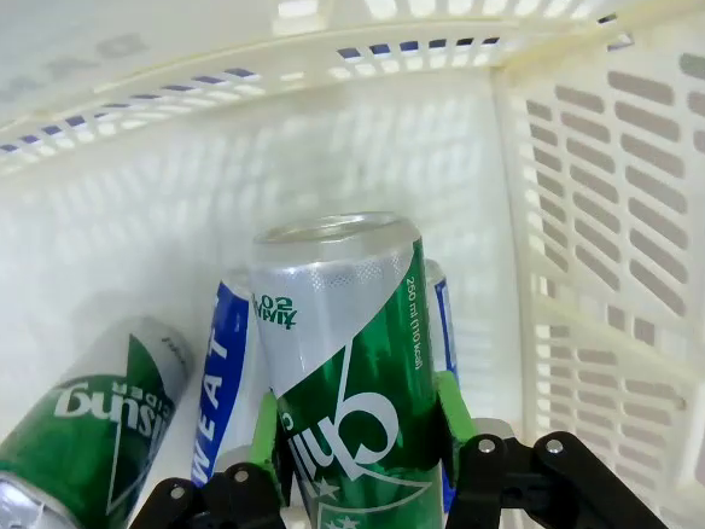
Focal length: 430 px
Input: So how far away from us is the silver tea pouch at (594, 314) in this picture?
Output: no silver tea pouch visible
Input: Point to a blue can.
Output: (227, 375)
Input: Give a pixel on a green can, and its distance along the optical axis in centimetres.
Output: (351, 361), 10.8 centimeters
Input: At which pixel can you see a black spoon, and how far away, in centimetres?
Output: not visible
